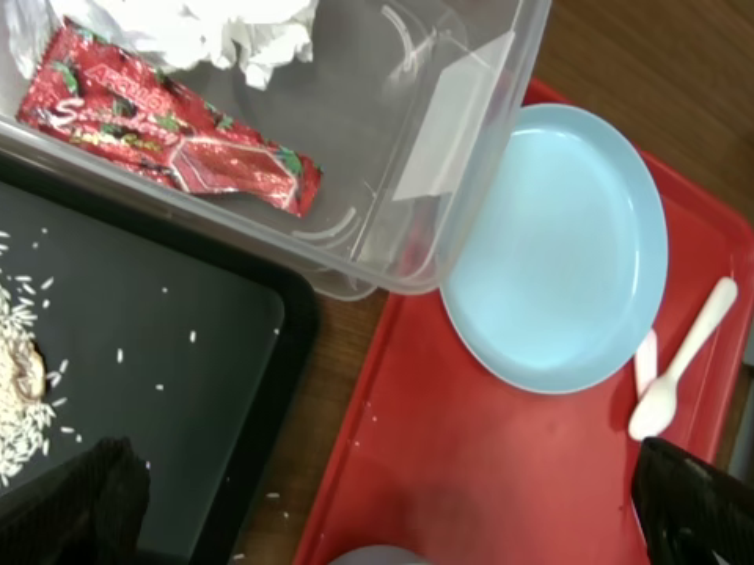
Prompt: How far am I from the red tray seen at (481,468), measured at the fingertips? Give it in centimeters. Leave out the unit.
Response: 25.4

Prompt: How far am I from the red wrapper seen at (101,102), measured at the fingertips? Give it in centimeters. Leave out the unit.
Response: 22.6

Prompt: How far am I from the pale blue plate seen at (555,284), measured at the fingertips? Give it in centimeters. Leave out the unit.
Response: 27.5

Prompt: How far am I from the black tray seen at (115,253), measured at the fingertips? Give it in centimeters. Leave out the unit.
Response: 20.7

Prompt: How far am I from the spoon seen at (652,415), measured at the fingertips? Give it in centimeters. Leave out the unit.
Response: 33.4

